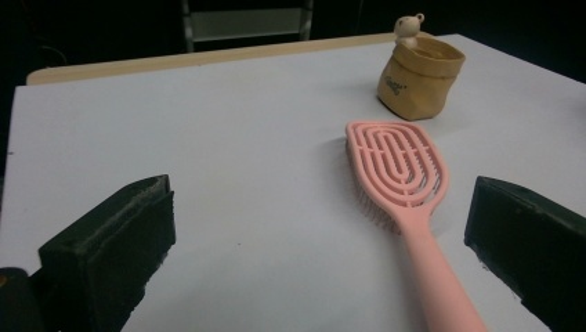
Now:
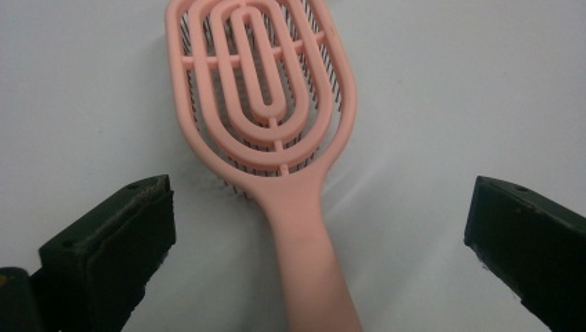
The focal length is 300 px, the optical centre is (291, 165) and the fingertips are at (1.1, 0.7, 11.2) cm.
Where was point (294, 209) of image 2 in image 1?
[416, 223]
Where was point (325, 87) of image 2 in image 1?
[431, 170]
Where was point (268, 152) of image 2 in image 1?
[400, 195]
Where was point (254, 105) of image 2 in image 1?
[393, 173]
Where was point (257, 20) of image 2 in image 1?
[391, 137]
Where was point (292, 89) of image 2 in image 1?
[412, 169]
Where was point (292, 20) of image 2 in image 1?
[410, 140]
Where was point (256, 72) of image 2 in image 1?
[393, 159]
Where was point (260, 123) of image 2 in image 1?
[396, 181]
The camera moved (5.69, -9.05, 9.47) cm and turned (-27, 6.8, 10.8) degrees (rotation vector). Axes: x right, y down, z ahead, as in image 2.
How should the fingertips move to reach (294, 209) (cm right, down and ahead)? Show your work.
Match in image 1: (416, 223)
Lens distortion: small
Without the rotation = (416, 223) rotated by (27, -6.8, -10.8) degrees = (375, 58)
Shift in y = 58 - 209 = -151 px
Pixels from centre = 58 - 165 = -107 px
Depth = (focal length * move down - pixels from centre * move ahead) / shift = (300 * (-9.05) - (-107) * 9.47) / (-151) = (-2715 - (-1013.29)) / (-151) = -1701.71 / (-151) = 11.3 cm
Right of the camera = (x - centre x) * depth / focal length = (294 - 291) * 11.3 / 300 = 0.1 cm
Down from the camera = (y - centre y) * depth / focal length = (209 - 165) * 11.3 / 300 = 1.7 cm
From the fingertips = (right, down, depth) - fingertips = (0.1, 1.7, 11.3) - (1.1, 0.7, 11.2) = (-1.0, 1.0, 0.1) cm
Between the fingers? yes
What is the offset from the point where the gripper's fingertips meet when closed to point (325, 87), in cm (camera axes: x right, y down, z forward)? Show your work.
Match in image 1: (431, 170)
Lens distortion: small
Without the rotation = (431, 170) rotated by (27, -6.8, -10.8) degrees = (389, -4)
Shift in y = -4 - 87 = -91 px
Pixels from centre = -4 - 165 = -169 px
Depth = (focal length * move down - pixels from centre * move ahead) / shift = (300 * (-9.05) - (-169) * 9.47) / (-91) = (-2715 - (-1600.43)) / (-91) = -1114.57 / (-91) = 12.2 cm
Right of the camera = (x - centre x) * depth / focal length = (325 - 291) * 12.2 / 300 = 1.4 cm
Down from the camera = (y - centre y) * depth / focal length = (87 - 165) * 12.2 / 300 = -3.2 cm
From the fingertips = (right, down, depth) - fingertips = (1.4, -3.2, 12.2) - (1.1, 0.7, 11.2) = (0.3, -3.9, 1.0) cm
Between the fingers? no
